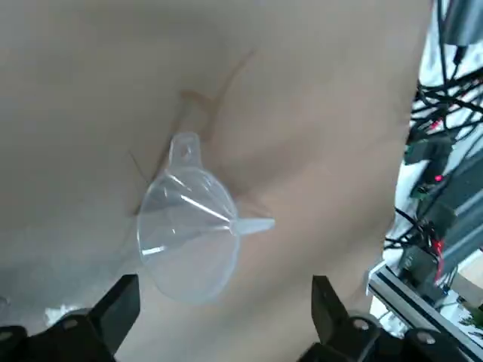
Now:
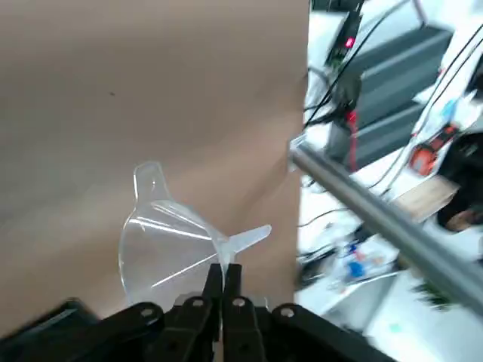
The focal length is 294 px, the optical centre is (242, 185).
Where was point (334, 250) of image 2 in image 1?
hidden
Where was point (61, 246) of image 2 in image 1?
out of view
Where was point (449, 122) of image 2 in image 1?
out of view
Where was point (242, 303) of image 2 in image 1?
on the gripper
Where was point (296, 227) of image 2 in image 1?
hidden
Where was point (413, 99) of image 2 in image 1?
out of view
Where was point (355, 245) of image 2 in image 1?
hidden
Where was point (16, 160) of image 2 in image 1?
out of view
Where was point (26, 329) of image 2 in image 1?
out of view
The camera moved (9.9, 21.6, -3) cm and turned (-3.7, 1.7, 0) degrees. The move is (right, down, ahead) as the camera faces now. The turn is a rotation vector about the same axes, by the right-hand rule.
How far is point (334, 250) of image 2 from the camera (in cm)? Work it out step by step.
Same point in image 1: hidden, so can't triangulate
Depth by eye ≈ 94.6 cm
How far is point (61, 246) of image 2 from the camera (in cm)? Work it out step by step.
Same point in image 1: out of view, so can't triangulate
Depth by eye ≈ 42.2 cm
